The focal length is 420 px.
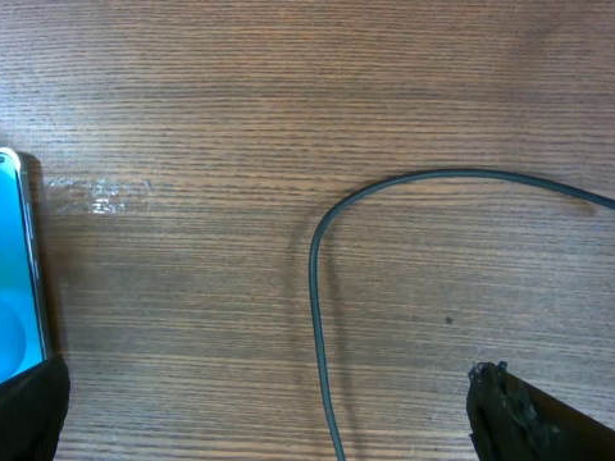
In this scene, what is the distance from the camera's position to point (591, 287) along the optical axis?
0.22m

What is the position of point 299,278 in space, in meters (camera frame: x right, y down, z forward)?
(-0.005, 0.024, 0.212)

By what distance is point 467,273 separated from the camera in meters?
0.22

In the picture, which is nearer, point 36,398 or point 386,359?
point 36,398

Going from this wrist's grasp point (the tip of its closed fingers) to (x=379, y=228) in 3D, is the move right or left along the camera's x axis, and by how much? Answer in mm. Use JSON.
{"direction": "right", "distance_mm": 45}

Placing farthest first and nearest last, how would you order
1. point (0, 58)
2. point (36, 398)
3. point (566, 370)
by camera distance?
point (566, 370) → point (0, 58) → point (36, 398)

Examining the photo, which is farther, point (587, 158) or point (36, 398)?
point (587, 158)

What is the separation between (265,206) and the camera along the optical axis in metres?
0.21

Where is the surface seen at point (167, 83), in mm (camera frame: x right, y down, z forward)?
(-70, -73, 201)

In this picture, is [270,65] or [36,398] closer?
[36,398]

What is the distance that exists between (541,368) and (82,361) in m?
0.24

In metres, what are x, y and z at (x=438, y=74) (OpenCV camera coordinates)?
(0.063, -0.076, 0.207)

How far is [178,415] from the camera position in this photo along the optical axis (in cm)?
21.5

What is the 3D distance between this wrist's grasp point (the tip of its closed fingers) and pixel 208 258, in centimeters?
12.3

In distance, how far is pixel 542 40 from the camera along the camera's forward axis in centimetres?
20.9

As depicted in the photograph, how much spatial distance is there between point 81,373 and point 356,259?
157 millimetres

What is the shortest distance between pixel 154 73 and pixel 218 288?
0.370 ft

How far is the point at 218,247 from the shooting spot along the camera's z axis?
0.21 meters

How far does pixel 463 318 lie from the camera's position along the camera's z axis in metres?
0.22

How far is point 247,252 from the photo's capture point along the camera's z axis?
0.687 feet

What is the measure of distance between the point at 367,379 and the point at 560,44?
0.19 metres

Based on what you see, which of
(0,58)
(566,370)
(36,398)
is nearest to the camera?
(36,398)

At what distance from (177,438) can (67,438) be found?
6.1 cm

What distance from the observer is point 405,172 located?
211mm

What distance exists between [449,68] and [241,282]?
14.7cm

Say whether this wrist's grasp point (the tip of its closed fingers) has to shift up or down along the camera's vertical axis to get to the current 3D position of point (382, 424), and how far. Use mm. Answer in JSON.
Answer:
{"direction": "down", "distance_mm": 67}

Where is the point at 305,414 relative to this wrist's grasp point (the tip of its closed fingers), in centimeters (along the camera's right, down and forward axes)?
(0.8, 6.2, 12.4)
